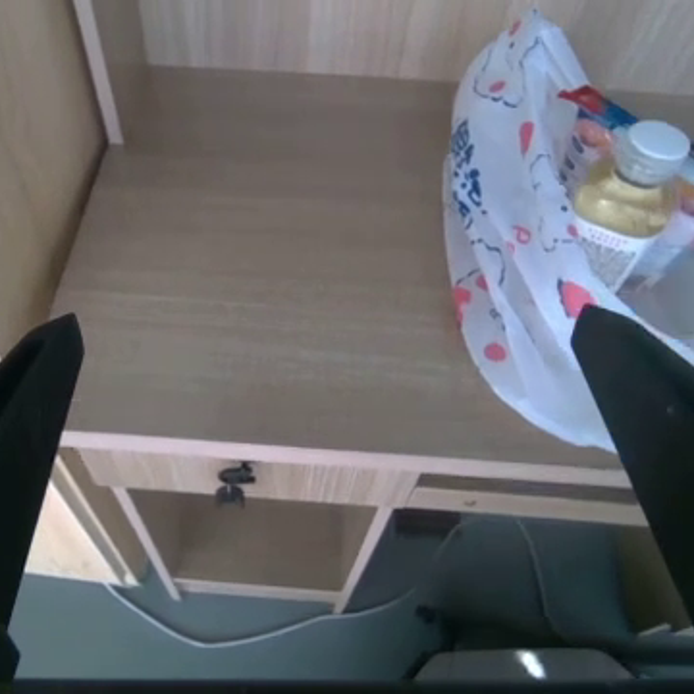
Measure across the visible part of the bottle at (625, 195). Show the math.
Real span ≈ 5.8 cm
Opposite edges: (589, 171), (666, 224)
Span in pixels = √((666 - 589)² + (224 - 171)²) = 93 px
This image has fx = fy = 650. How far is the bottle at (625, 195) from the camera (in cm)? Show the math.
Depth = focal length · real span / span in pixels = 650 · 5.8 / 93 = 40.5 cm
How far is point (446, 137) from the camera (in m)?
0.66
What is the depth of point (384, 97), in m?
0.69
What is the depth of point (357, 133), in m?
0.66
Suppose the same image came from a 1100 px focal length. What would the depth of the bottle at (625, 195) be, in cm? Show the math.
Depth = focal length · real span / span in pixels = 1100 · 5.8 / 93 = 68.6 cm
